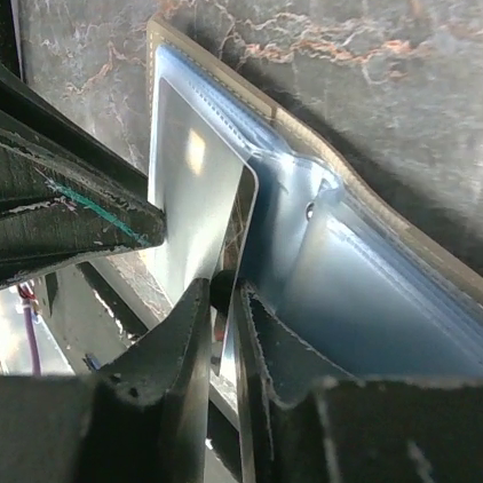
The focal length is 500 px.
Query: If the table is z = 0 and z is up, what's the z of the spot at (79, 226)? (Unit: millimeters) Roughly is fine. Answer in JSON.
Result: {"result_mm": 38}
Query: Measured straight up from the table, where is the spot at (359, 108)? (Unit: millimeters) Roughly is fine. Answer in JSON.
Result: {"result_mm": 0}
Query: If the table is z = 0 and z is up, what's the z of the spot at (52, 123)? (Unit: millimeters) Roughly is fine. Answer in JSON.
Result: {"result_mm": 36}
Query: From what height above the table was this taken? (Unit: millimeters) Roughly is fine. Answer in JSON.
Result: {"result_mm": 85}
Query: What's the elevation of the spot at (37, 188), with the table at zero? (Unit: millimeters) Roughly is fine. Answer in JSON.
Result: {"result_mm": 48}
